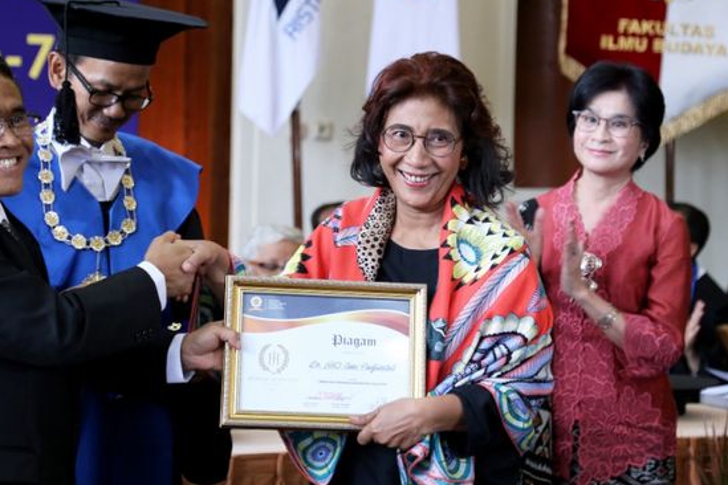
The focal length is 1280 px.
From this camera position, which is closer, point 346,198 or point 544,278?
point 544,278

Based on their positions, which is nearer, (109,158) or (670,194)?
(109,158)

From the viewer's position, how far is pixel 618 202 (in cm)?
298

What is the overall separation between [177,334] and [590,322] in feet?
3.16

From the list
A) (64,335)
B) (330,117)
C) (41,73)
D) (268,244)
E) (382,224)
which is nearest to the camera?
(64,335)

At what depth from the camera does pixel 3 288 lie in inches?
83.1

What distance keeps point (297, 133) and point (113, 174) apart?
404 centimetres

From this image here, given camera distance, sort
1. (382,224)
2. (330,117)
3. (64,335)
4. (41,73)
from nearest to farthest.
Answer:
(64,335) → (382,224) → (41,73) → (330,117)

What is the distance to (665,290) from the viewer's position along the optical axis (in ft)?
9.54

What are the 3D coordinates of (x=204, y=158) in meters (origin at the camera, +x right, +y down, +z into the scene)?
(-0.86, -0.45, 6.88)

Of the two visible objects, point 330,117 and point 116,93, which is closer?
point 116,93

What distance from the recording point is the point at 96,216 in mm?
2609

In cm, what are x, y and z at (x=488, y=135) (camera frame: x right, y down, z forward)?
(25, -21, 256)

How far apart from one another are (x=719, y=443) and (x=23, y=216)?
7.18 ft

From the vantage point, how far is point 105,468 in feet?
8.62

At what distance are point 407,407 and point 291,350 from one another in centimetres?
25

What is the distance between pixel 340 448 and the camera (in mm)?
2427

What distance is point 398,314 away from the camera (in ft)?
7.76

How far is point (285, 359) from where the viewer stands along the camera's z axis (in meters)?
2.36

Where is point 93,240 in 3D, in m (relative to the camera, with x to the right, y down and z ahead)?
(-0.55, 0.00, 2.58)

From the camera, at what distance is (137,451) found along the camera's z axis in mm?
2652

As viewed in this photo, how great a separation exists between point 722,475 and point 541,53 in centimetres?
465

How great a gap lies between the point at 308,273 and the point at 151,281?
0.37 m
